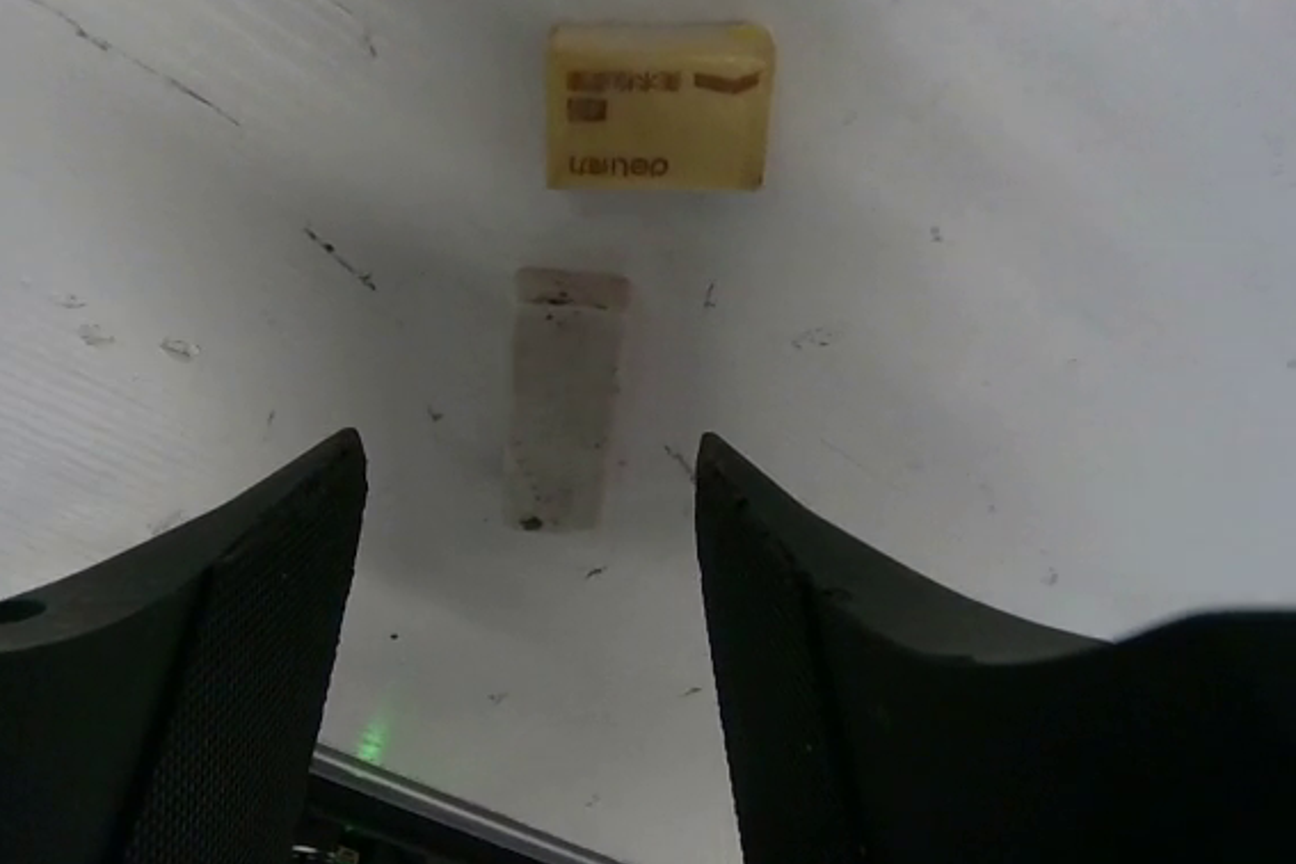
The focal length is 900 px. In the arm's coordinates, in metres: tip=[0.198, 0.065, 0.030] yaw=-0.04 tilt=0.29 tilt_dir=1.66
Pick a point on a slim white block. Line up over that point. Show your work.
Slim white block: at (572, 394)
Going straight down, the gripper lands at: (533, 395)
Offset right in the picture ≈ 0.007 m
Offset up in the picture ≈ 0.000 m
Picture right, in the arm's axes = (cos(yaw), sin(yaw)) = (cos(-0.04), sin(-0.04)) = (0.999, -0.040)
Picture up, in the arm's axes = (-sin(yaw), cos(yaw)) = (0.040, 0.999)
Move = offset right × picture right + offset up × picture up = 0.007 × (0.999, -0.040) + 0.000 × (0.040, 0.999) = (0.007, 0.000) m
New position = tip + move = (0.198, 0.065) + (0.007, 0.000) = (0.205, 0.065) m
Length of the move = √(0.007² + 0.000²) = 0.007 m
Already lined up (within 0.02 m)? 0.007 < 0.02, so yes
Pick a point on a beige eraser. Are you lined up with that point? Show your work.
Beige eraser: at (659, 106)
Going straight down, the gripper lands at: (533, 395)
Offset right in the picture ≈ 0.019 m
Offset up in the picture ≈ 0.055 m
Picture right, in the arm's axes = (cos(yaw), sin(yaw)) = (cos(-0.04), sin(-0.04)) = (0.999, -0.040)
Picture up, in the arm's axes = (-sin(yaw), cos(yaw)) = (0.040, 0.999)
Move = offset right × picture right + offset up × picture up = 0.019 × (0.999, -0.040) + 0.055 × (0.040, 0.999) = (0.021, 0.054) m
New position = tip + move = (0.198, 0.065) + (0.021, 0.054) = (0.219, 0.119) m
Length of the move = √(0.021² + 0.054²) = 0.058 m
Lined up (within 0.02 m)? 0.058 ≥ 0.02, so no
